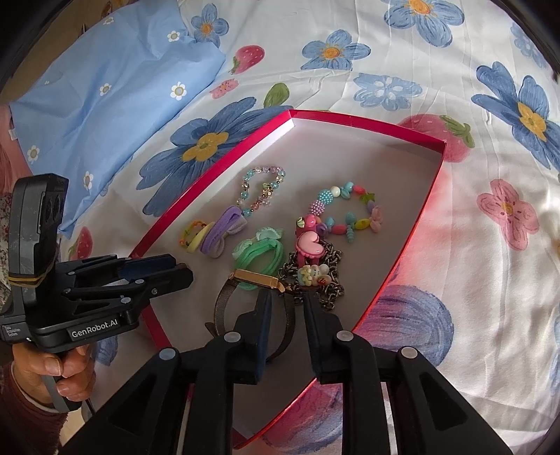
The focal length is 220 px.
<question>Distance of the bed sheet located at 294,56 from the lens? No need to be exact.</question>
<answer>The camera is 0.34 meters from the bed sheet located at 294,56.</answer>
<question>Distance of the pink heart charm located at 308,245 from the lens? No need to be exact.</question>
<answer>Roughly 0.14 meters.</answer>
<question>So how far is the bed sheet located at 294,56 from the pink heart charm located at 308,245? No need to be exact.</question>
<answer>Close to 0.44 meters.</answer>
